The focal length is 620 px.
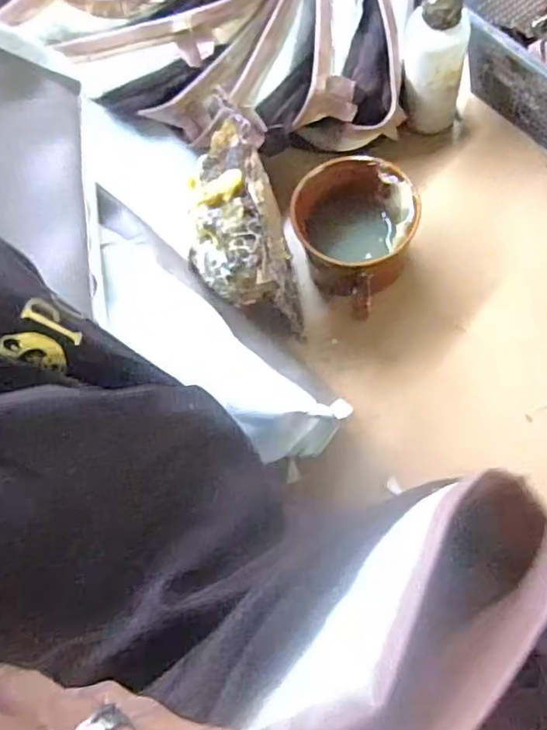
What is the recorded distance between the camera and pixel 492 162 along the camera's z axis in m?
0.488

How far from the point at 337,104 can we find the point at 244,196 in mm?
129

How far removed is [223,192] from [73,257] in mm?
98

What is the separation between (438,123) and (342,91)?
8.7 centimetres

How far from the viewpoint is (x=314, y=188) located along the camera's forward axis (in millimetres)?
426

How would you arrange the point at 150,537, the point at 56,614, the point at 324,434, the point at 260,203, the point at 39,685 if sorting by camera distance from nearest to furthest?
the point at 39,685 < the point at 56,614 < the point at 150,537 < the point at 260,203 < the point at 324,434

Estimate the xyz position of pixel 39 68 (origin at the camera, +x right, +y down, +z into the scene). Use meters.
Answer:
(-0.145, -0.187, 0.395)

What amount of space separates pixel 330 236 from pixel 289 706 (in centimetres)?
31.5

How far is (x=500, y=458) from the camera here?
0.408 metres

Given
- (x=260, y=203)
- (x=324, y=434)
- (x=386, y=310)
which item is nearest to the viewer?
(x=260, y=203)

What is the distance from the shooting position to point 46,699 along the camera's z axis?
18.8 centimetres

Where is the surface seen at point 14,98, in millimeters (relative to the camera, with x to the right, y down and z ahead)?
(-156, -164, 386)

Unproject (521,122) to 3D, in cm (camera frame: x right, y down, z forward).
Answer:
(20.7, -20.3, 49.0)

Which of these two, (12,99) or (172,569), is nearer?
(172,569)

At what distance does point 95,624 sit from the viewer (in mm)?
222

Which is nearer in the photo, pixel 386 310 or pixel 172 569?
pixel 172 569

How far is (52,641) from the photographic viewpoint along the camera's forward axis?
21.4 cm

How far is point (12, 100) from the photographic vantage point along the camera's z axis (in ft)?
1.265

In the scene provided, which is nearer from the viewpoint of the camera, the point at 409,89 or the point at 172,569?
the point at 172,569

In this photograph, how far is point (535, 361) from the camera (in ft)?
1.391

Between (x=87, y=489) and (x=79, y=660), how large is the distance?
0.054 metres

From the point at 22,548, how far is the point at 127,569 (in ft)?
0.120

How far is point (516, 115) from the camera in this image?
0.490 m
